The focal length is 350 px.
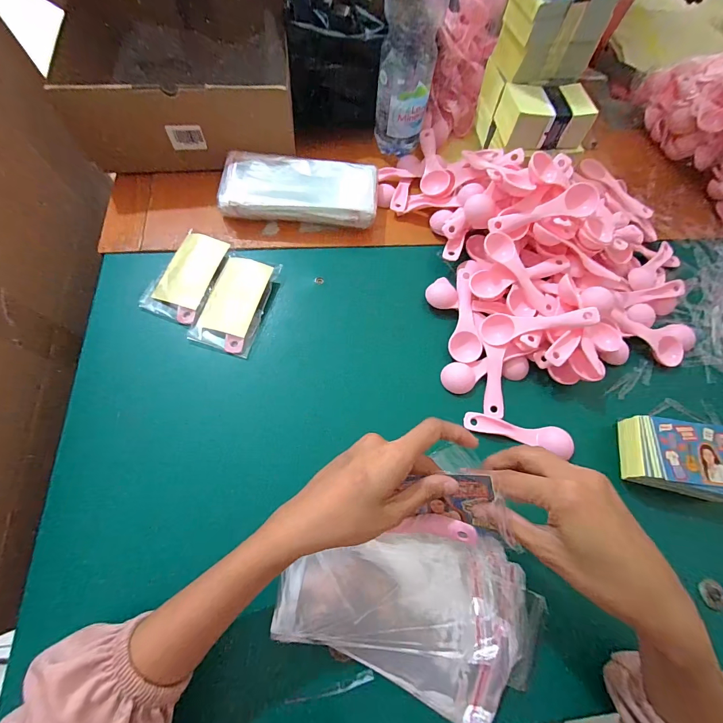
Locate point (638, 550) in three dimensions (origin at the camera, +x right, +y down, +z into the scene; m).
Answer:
(0.154, 0.105, 0.196)

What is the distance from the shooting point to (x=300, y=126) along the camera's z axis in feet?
1.583

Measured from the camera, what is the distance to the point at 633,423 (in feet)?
1.164

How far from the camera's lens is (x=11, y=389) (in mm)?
357

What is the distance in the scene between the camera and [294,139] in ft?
1.567

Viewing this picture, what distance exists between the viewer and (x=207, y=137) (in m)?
0.434

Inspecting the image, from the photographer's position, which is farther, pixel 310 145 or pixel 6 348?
pixel 310 145

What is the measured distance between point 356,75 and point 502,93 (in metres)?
0.185

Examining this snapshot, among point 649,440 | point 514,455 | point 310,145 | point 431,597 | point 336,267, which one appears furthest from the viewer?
point 310,145

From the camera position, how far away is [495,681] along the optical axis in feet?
0.905

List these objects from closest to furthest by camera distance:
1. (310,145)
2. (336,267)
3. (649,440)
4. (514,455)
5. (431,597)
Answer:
(514,455), (431,597), (649,440), (336,267), (310,145)

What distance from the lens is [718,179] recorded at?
1.646 feet

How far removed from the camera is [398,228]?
0.467m

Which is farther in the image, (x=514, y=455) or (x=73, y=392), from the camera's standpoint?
(x=73, y=392)

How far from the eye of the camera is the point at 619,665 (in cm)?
26.8

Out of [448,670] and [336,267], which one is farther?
[336,267]

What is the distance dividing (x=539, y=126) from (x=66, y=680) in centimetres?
62.1

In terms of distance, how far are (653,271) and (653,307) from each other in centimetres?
5.0

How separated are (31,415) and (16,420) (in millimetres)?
16

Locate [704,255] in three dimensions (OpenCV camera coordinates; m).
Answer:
(0.474, -0.146, 0.486)

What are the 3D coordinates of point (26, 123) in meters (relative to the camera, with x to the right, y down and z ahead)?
(-0.368, -0.262, 0.386)

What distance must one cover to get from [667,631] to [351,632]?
0.705ft

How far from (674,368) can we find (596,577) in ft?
1.100
